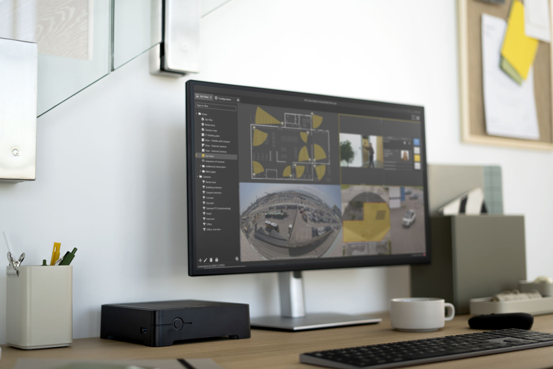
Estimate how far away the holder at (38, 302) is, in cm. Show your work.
Edges: (37, 265), (37, 348)
Real size ≈ 13.3 cm
Apparent size = 348 - 265 = 83 px
Focal length ≈ 770 px
Depth = focal length · real size / apparent size = 770 · 13.3 / 83 = 123.4 cm
